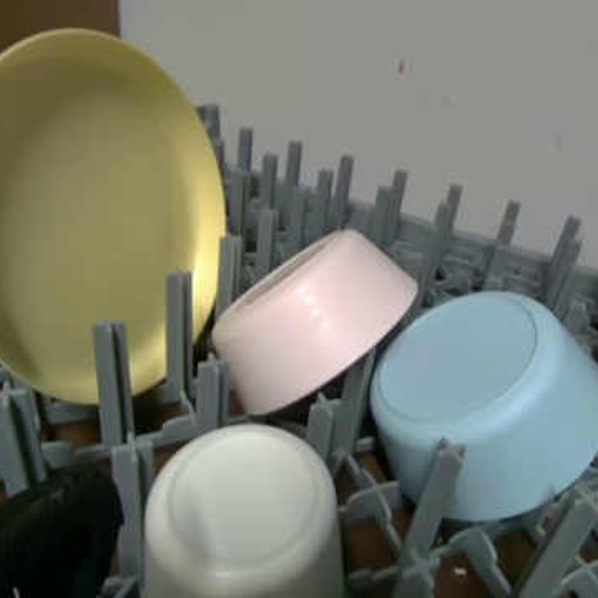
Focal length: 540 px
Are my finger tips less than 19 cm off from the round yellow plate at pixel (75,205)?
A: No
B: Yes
A
